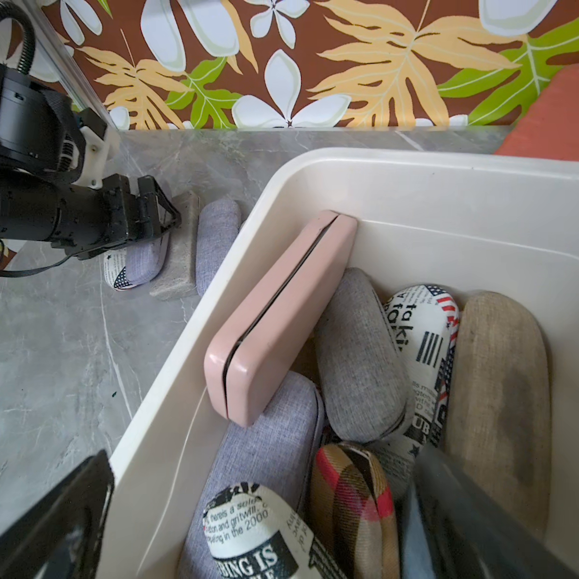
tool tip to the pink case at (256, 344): 8.3 centimeters
